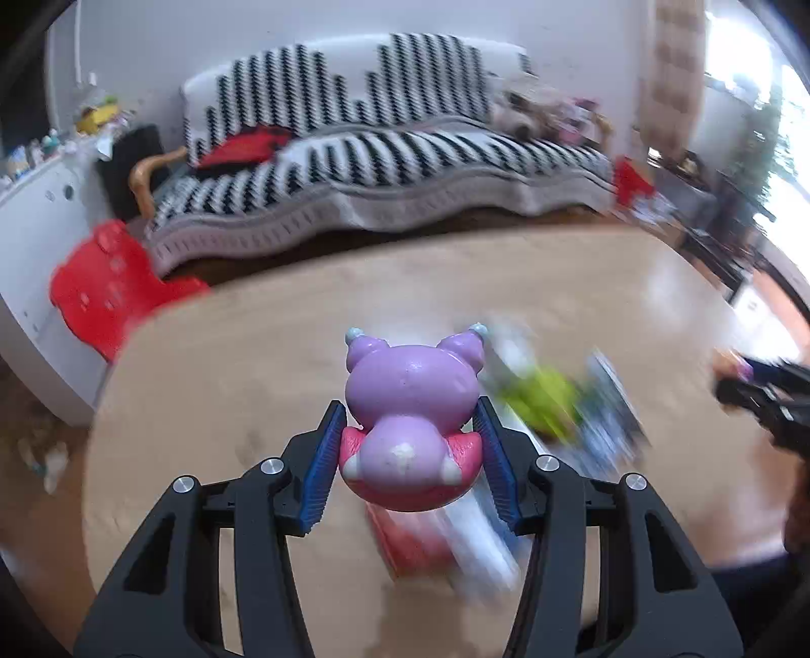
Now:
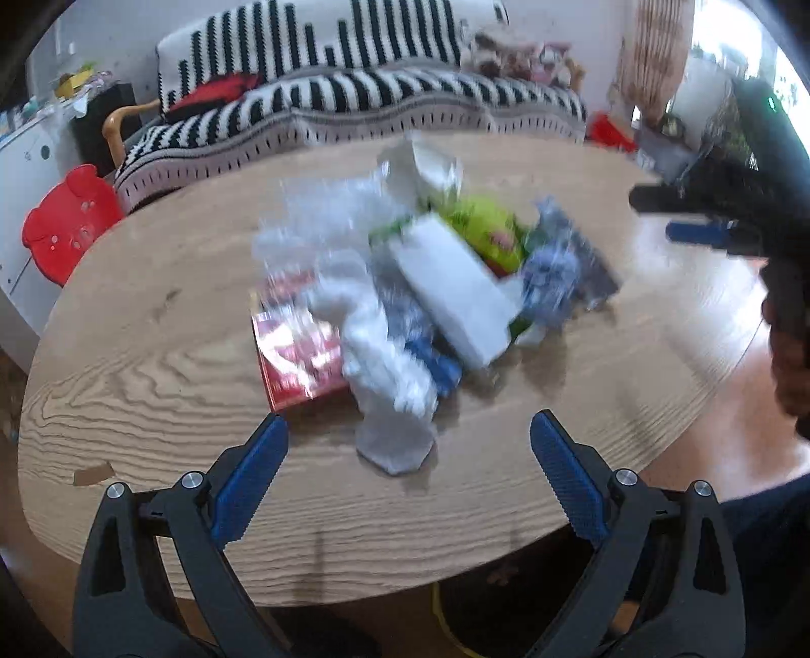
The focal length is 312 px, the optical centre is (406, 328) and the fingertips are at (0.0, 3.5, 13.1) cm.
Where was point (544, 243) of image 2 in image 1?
[596, 413]
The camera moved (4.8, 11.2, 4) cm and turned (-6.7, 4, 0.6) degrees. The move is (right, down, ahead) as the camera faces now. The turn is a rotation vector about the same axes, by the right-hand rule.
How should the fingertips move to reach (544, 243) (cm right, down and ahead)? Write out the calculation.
In image 1: (596, 413)
Lens distortion: too large to triangulate
Estimated depth ≈ 22.7 cm
Right of the camera ≈ 11.2 cm
Down from the camera ≈ -6.8 cm
From the fingertips = (right, down, depth) - fingertips = (11.2, -6.8, 22.7) - (0.0, 3.5, 13.1) = (11.2, -10.3, 9.6) cm
If I closed now, would that point be between the fingertips? no
